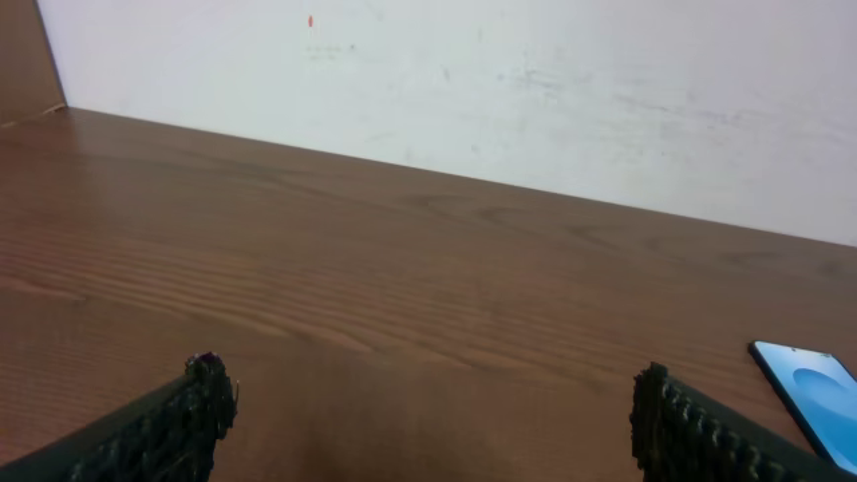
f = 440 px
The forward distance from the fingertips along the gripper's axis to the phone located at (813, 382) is 0.199m.
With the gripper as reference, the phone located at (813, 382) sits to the right.
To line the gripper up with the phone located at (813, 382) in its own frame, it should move 0.316m right and 0.189m down.
